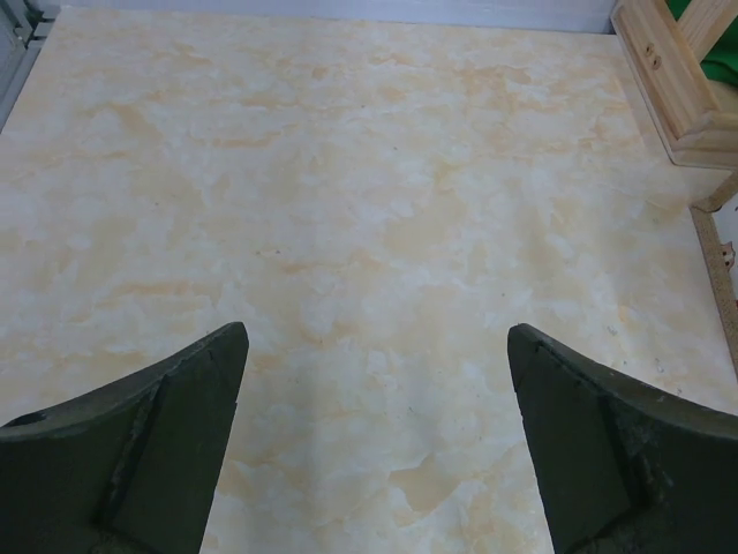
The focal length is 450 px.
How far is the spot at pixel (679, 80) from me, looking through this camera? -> 16.1 in.
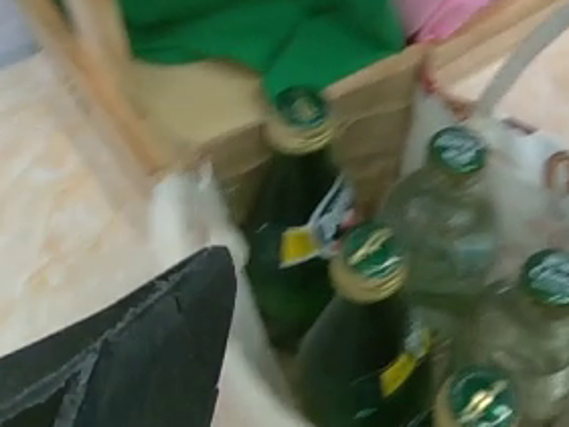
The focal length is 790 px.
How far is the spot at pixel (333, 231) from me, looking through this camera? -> 15.0 in.
